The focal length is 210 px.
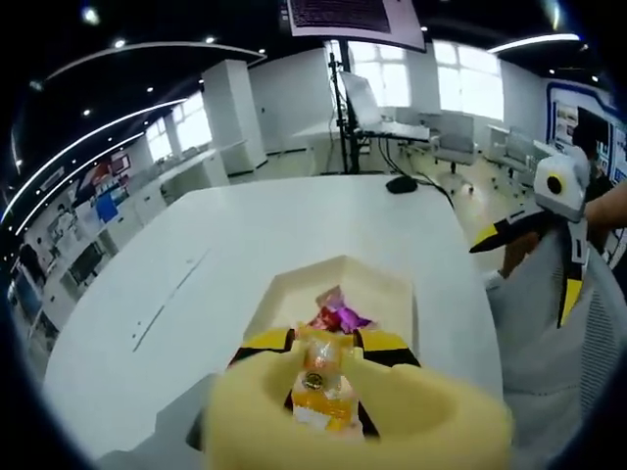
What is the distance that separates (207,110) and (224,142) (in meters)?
0.869

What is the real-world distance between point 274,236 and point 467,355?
0.420m

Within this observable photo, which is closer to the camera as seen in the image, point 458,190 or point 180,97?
point 458,190

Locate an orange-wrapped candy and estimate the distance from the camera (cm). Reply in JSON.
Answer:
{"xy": [320, 380], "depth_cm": 10.7}

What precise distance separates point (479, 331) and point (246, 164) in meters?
4.172

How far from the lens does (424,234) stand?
375 millimetres

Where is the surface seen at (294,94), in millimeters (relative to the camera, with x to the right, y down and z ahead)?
(-600, -3074, 3602)

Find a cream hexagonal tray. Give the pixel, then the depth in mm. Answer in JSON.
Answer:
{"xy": [269, 299], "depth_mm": 275}

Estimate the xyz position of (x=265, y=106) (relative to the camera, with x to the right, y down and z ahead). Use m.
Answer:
(-1.276, -2.988, 3.847)

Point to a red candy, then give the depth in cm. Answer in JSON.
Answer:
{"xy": [321, 318], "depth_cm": 24.6}

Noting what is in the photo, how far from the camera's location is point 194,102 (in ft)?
11.300

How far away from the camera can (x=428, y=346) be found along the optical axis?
8.02 inches

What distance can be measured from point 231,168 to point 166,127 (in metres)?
3.002

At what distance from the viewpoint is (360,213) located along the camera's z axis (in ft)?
1.542

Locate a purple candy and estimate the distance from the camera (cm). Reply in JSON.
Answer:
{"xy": [345, 315], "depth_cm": 23.9}

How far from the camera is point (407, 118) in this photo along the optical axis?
11.199 feet

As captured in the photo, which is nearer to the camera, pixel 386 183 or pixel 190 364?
pixel 190 364

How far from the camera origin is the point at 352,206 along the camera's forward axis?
505 millimetres

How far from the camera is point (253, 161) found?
12.264 ft

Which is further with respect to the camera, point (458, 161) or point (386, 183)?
point (458, 161)

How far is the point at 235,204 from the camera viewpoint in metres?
0.648
